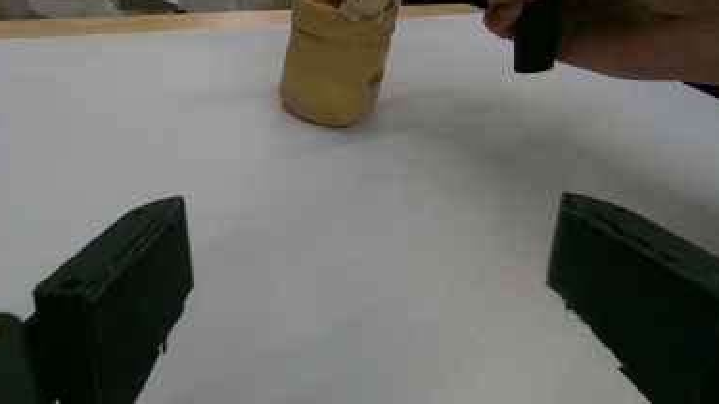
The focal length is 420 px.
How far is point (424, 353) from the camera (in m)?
0.17
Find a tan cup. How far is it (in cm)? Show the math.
Pixel: (336, 46)
Edge pixels: (287, 42), (384, 66)
Size in the image = sqrt((384 - 287)^2 + (66 - 42)^2) = 100 px
True size: about 6.6 cm
Distance = focal length * true size / size in the image = 420 * 6.6 / 100 = 27.7 cm
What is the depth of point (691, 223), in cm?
26.9
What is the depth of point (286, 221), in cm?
21.8
